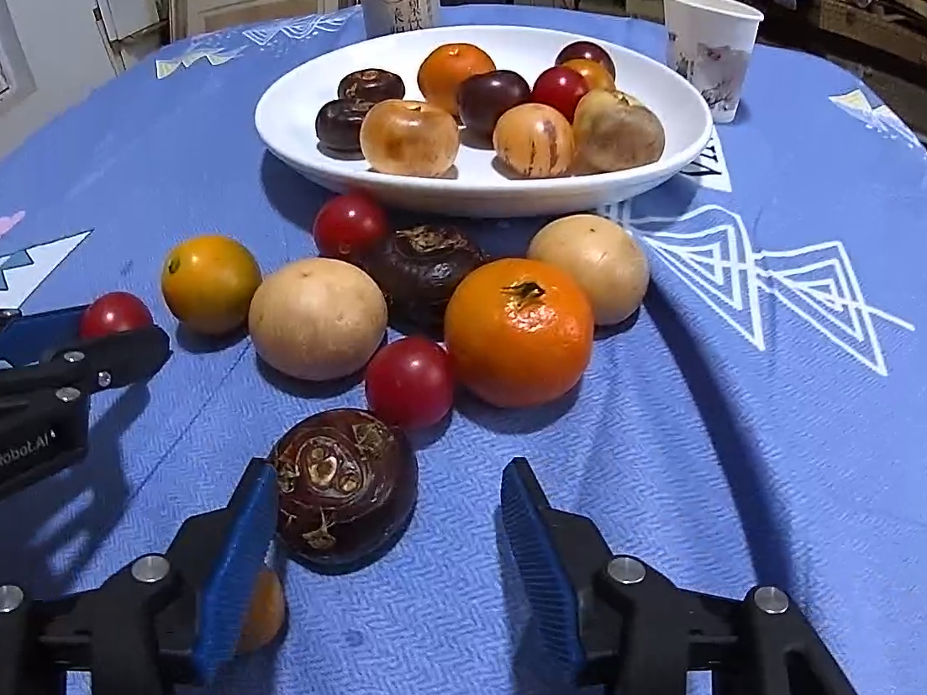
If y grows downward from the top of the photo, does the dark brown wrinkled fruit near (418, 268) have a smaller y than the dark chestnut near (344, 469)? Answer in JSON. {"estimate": "yes"}
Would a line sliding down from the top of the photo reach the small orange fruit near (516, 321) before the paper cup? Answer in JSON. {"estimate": "no"}
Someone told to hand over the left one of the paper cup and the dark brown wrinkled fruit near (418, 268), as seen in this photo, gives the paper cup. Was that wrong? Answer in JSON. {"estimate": "yes"}
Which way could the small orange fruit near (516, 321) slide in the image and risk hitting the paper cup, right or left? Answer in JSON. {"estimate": "right"}
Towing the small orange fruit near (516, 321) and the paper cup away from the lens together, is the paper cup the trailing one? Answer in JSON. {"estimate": "no"}
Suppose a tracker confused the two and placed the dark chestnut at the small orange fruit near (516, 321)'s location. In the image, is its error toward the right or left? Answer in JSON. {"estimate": "right"}
